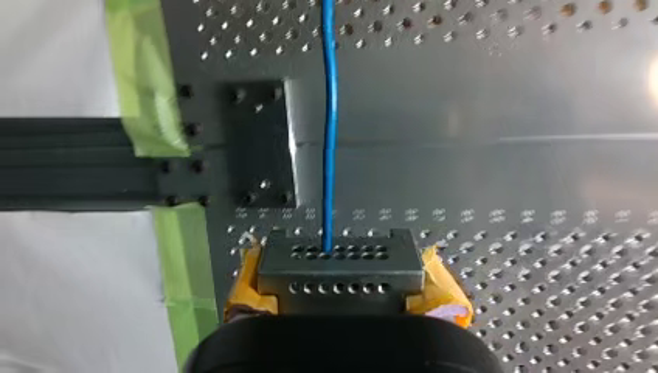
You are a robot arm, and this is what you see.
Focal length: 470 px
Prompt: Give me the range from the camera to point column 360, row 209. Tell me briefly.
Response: That's 35.8 centimeters.

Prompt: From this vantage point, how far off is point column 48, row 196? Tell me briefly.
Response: Somewhere near 43.6 centimeters.

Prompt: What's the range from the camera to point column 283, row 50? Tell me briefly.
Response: That's 33.9 centimeters.

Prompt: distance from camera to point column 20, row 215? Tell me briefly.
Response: I'd estimate 44.7 centimeters.

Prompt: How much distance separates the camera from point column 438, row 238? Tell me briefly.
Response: Somewhere near 35.0 centimeters.

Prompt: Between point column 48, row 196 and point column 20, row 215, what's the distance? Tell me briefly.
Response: Roughly 3.9 centimeters.

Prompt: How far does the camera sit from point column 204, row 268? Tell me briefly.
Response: Around 40.8 centimeters.

